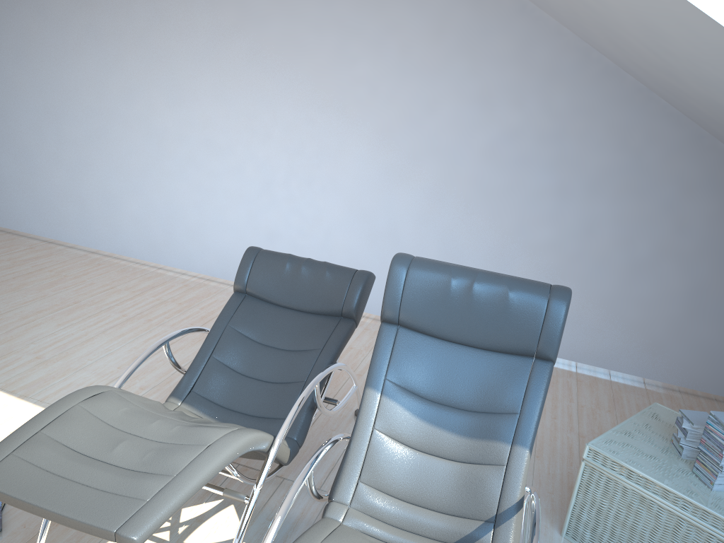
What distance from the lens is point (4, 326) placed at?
431 centimetres

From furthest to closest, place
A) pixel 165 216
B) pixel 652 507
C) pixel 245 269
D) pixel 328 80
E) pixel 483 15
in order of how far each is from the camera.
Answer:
1. pixel 165 216
2. pixel 328 80
3. pixel 483 15
4. pixel 245 269
5. pixel 652 507

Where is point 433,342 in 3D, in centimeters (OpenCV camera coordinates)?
(29, 29, 258)

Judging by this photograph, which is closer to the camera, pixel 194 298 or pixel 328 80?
pixel 328 80

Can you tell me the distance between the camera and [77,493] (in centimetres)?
185

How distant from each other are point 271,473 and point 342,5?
354 cm

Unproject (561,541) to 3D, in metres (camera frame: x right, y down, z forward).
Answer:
(0.93, 1.26, 2.93)

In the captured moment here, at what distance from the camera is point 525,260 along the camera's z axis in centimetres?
479

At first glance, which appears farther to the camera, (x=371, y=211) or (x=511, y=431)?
(x=371, y=211)

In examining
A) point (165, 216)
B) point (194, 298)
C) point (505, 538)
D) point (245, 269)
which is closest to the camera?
point (505, 538)

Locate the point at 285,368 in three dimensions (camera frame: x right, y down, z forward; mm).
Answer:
(-379, 477, 3099)

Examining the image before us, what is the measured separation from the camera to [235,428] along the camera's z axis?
229 centimetres

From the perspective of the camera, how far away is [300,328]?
327 centimetres

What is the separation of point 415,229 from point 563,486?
2307 millimetres

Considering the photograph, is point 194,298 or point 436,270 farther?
point 194,298

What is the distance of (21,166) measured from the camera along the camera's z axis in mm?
6011

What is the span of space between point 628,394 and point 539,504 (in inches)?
108

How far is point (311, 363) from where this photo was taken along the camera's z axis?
3076mm

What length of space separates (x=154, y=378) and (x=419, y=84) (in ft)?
9.20

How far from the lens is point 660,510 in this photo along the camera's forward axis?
2.61m

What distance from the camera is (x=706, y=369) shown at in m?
4.59

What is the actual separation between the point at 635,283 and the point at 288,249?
2756 mm

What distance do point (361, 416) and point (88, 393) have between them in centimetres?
103
